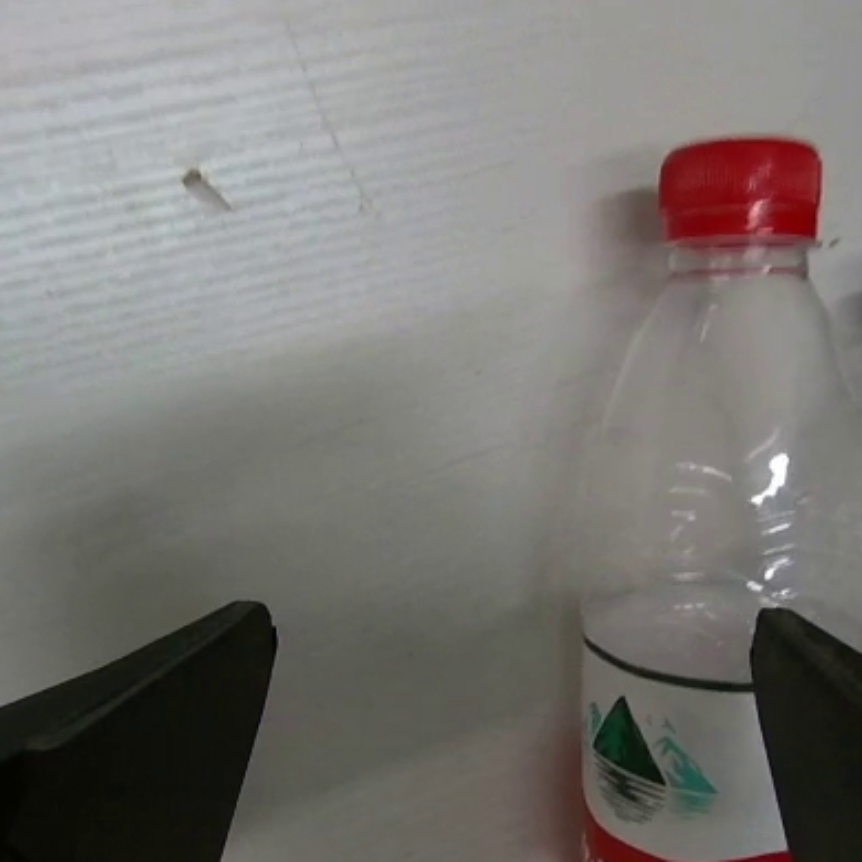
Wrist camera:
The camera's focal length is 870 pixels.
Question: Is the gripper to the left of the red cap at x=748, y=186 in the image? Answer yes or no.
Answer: Yes.

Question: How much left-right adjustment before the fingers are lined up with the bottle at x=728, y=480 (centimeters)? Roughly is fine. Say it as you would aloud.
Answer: Right: four centimetres.

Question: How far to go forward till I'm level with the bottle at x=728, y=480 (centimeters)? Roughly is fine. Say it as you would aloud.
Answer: Four centimetres.

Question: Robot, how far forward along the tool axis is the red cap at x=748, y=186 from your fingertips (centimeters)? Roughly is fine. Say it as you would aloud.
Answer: Seven centimetres.

